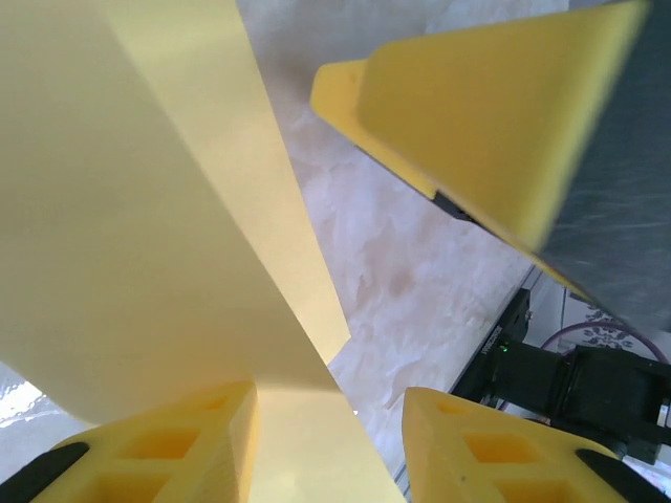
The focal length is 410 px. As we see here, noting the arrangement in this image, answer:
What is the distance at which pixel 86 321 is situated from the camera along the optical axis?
0.382 feet

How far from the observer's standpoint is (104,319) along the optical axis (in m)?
0.12

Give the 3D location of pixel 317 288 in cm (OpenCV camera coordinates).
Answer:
(-0.6, 1.6, 19.9)

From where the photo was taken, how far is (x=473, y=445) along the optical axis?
0.232ft

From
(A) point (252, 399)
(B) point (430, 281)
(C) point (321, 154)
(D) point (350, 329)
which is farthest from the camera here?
(B) point (430, 281)

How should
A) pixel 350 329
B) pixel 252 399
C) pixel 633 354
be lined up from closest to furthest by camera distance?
pixel 252 399 → pixel 350 329 → pixel 633 354

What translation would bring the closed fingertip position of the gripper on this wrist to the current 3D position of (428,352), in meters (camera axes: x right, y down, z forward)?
(0.075, 0.040, 0.219)

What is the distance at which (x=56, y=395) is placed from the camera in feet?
0.39

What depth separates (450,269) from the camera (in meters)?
0.31

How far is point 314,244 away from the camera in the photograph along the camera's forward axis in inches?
7.51

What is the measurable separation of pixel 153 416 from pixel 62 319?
0.192 feet

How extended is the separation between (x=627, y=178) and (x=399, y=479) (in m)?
0.33

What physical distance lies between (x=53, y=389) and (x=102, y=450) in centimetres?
7.2

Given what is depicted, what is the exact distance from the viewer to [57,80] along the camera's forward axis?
10.2 cm

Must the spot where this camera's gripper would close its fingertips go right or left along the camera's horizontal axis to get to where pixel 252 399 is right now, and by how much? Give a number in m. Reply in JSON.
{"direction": "left", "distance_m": 0.017}

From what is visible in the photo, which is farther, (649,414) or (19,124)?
(649,414)

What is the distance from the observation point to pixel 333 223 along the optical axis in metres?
0.20

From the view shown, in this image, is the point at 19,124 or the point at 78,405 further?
the point at 78,405

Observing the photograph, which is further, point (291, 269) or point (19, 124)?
point (291, 269)

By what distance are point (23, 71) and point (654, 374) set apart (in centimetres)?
41.1

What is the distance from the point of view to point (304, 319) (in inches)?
7.73

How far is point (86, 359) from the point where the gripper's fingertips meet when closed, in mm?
76

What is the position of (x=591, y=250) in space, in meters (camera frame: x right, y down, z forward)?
(0.033, -0.001, 0.052)

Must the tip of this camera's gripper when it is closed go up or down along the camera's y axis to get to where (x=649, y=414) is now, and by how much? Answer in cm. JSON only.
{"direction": "down", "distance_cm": 8.5}

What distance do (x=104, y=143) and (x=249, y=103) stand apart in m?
0.05

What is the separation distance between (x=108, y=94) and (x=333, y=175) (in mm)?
101

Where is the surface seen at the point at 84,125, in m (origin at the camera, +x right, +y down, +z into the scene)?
(-0.065, -0.035, 0.109)
